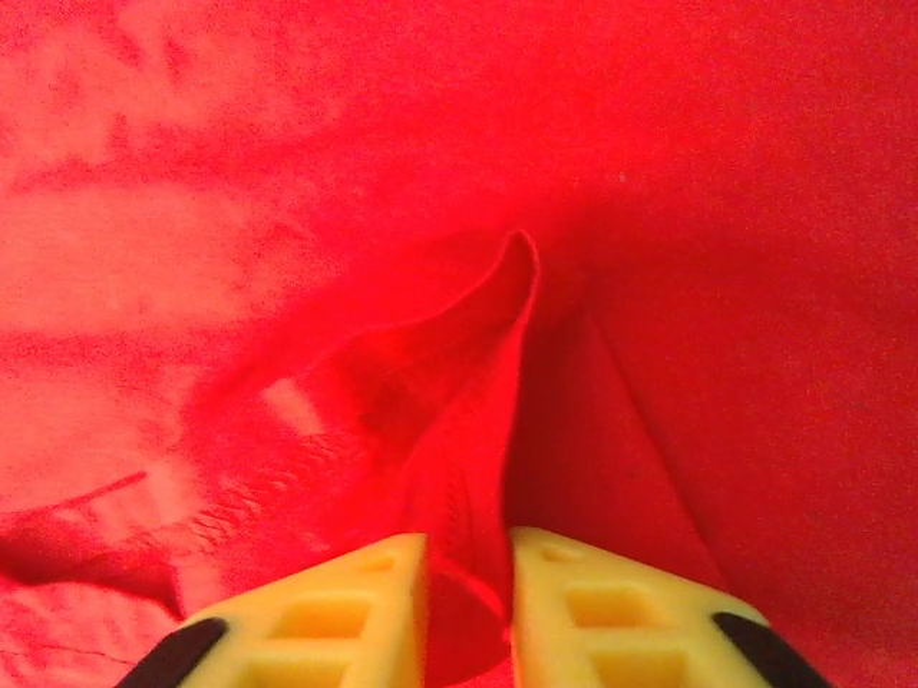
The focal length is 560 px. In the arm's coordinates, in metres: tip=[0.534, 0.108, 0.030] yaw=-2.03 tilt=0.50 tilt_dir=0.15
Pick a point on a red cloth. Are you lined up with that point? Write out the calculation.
Red cloth: pixel (359, 273)
Where the gripper would land: (467, 556)
Gap right in the picture ≈ -0.022 m
Gap up in the picture ≈ 0.049 m
Picture right, in the arm's axes = (cos(yaw), sin(yaw)) = (cos(-2.03), sin(-2.03)) = (-0.443, -0.896)
Picture up, in the arm's axes = (-sin(yaw), cos(yaw)) = (0.896, -0.443)
Move = gap right · picture right + gap up · picture up = -0.022 · (-0.443, -0.896) + 0.049 · (0.896, -0.443) = (0.054, -0.002) m
Goal = tip + move = (0.534, 0.108) + (0.054, -0.002) = (0.588, 0.106) m
Distance to move = √(0.054² + (-0.002)²) = 0.054 m
Lined up (within 0.02 m)? 0.054 ≥ 0.02, so no
